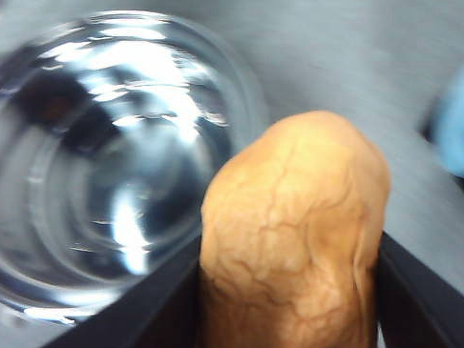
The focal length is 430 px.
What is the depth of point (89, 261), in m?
0.368
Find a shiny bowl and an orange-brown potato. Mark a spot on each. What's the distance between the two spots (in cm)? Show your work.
Shiny bowl: at (109, 121), depth ≈ 42.8 cm
Orange-brown potato: at (293, 209), depth ≈ 9.6 cm
Difference across the image ≈ 18.2 cm
Depth difference = 42.8 - 9.6 = 33.2 cm
Total distance = √(difference across the image² + depth difference²) = √(18.2² + 33.2²) = 37.9 cm
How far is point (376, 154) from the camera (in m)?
0.121
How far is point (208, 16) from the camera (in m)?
0.523
